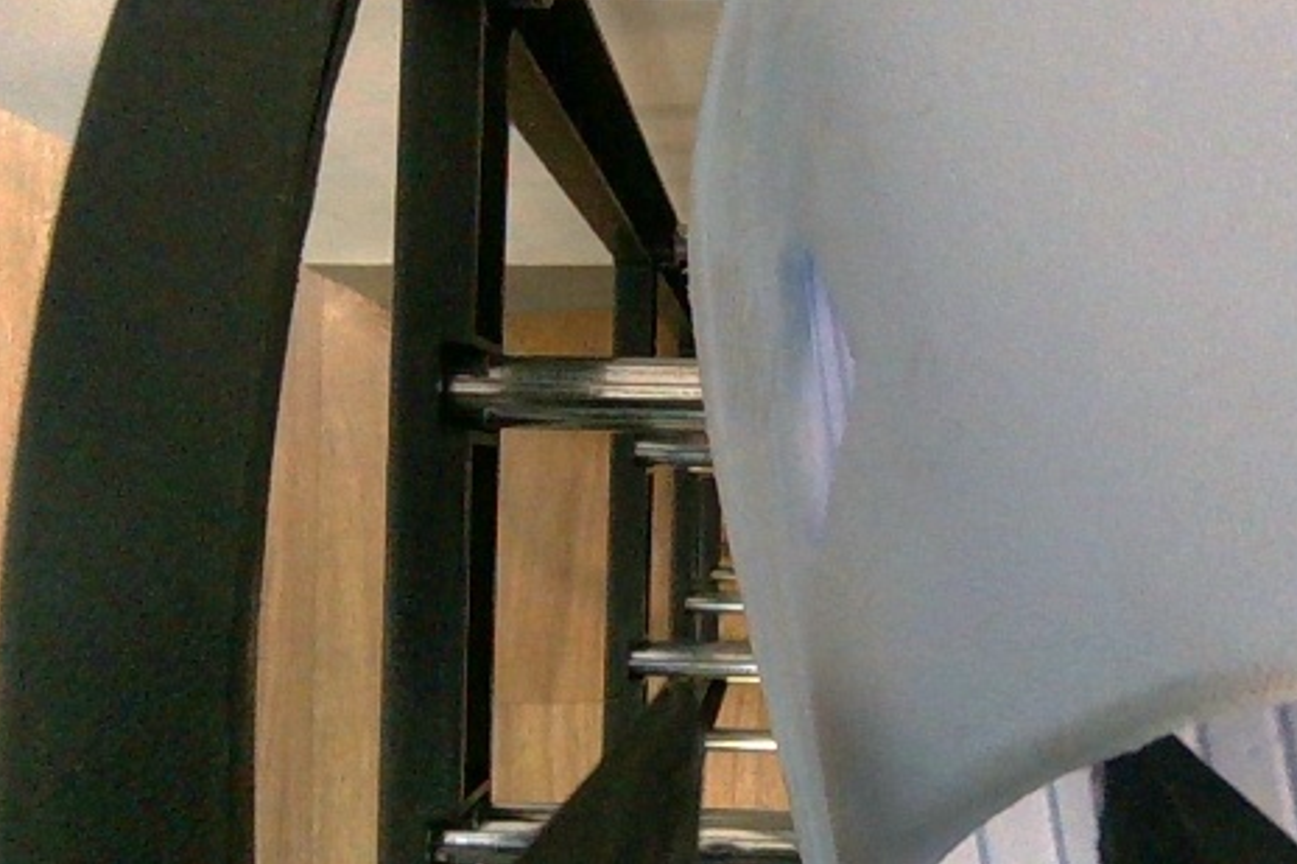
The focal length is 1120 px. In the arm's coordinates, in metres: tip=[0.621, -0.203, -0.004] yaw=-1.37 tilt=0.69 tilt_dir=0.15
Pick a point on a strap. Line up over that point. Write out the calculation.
Strap: at (1186, 300)
Spot straight below the gripper: (886, 717)
Gap right in the image ≈ 0.020 m
Gap up in the image ≈ 0.033 m
Image right, in the arm's axes = (cos(yaw), sin(yaw)) = (cos(-1.37), sin(-1.37)) = (0.199, -0.980)
Image up, in the arm's axes = (-sin(yaw), cos(yaw)) = (0.980, 0.199)
Move = gap right · image right + gap up · image up = 0.020 · (0.199, -0.980) + 0.033 · (0.980, 0.199) = (0.036, -0.013) m
Goal = tip + move = (0.621, -0.203) + (0.036, -0.013) = (0.657, -0.216) m
Distance to move = √(0.036² + (-0.013)²) = 0.038 m
Lined up before the move (within 0.02 m)? 0.038 ≥ 0.02, so no
